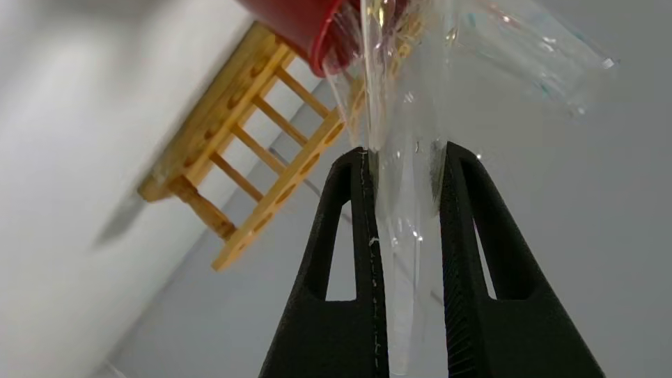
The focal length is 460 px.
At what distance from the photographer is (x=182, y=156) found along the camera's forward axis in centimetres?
33.6

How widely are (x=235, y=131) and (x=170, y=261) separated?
266 millimetres

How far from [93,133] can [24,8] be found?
0.315 ft

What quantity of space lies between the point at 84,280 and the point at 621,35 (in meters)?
0.554

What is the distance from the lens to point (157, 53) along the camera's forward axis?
9.85 inches

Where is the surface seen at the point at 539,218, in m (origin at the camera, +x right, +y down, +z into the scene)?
(0.223, 0.032, 0.483)

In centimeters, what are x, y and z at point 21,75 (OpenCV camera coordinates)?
(-12.7, -4.6, 19.1)

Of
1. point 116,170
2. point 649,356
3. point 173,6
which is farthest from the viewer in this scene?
point 649,356

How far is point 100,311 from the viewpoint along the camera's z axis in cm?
49.1

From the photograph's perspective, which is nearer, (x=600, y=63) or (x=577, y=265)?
(x=600, y=63)

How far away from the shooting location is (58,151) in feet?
0.801

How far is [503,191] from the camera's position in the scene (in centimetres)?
48.9

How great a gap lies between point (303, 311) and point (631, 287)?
50.0 cm

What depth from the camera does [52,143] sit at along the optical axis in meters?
0.237

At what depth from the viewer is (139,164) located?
12.81 inches

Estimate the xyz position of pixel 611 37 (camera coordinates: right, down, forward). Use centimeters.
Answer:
(28.1, -15.4, 43.8)

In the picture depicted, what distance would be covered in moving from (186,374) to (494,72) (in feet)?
1.844

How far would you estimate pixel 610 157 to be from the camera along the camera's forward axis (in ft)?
1.495

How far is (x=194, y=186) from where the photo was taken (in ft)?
1.190

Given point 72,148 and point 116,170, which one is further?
point 116,170

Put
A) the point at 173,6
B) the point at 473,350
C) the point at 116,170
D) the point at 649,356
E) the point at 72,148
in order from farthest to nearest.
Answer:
the point at 649,356 → the point at 116,170 → the point at 72,148 → the point at 173,6 → the point at 473,350

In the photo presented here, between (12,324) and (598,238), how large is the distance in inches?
21.19

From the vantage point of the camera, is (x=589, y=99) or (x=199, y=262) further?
(x=199, y=262)
